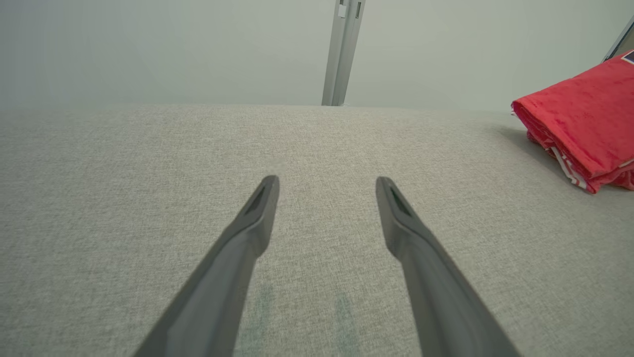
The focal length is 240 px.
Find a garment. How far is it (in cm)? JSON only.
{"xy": [580, 119], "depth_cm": 31.3}
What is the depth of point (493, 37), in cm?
70.8
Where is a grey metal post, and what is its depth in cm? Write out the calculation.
Location: (342, 49)
Endpoints: (328, 50), (353, 54)
Size in the image = sqrt((353 - 328)^2 + (54 - 50)^2) = 25 px
Real size: about 7.0 cm
Depth = focal length * real size / size in the image = 240 * 7.0 / 25 = 67.2 cm
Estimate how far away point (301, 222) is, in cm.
18.8
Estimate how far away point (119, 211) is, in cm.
17.4
